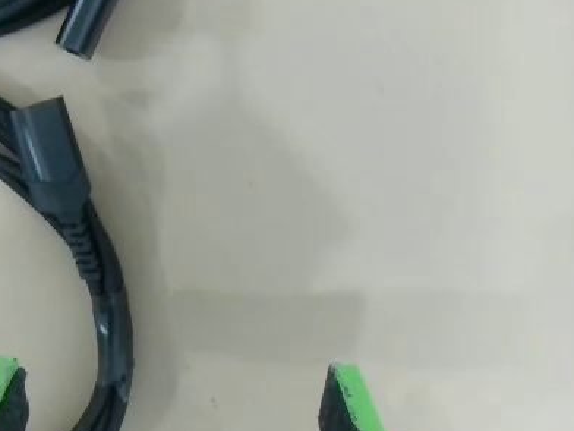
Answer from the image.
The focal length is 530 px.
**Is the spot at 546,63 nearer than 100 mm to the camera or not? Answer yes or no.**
No

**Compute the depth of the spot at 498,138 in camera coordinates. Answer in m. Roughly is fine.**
About 0.19 m

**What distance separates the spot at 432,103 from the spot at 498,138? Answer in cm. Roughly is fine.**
About 3 cm

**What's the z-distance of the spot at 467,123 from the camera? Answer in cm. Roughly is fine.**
About 19 cm

